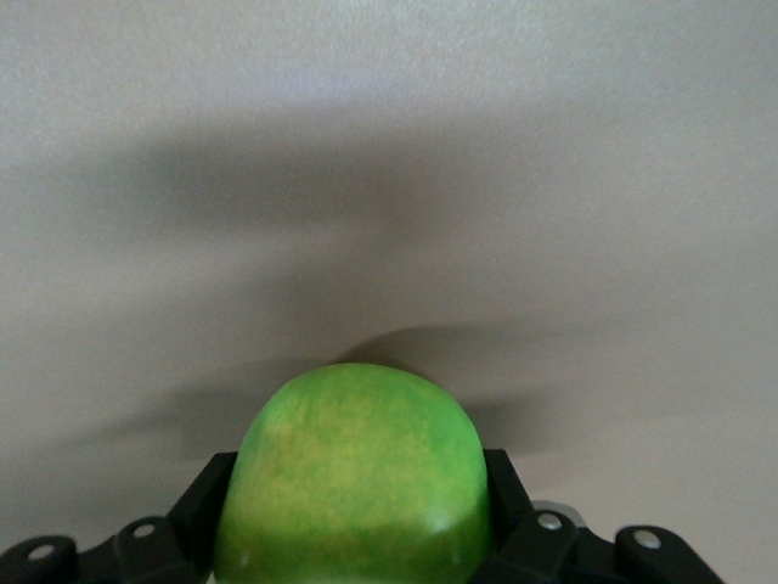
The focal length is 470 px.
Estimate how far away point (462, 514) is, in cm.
11.4
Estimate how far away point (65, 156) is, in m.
0.130
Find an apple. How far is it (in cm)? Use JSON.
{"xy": [358, 481], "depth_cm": 11.0}
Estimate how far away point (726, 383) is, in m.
0.168
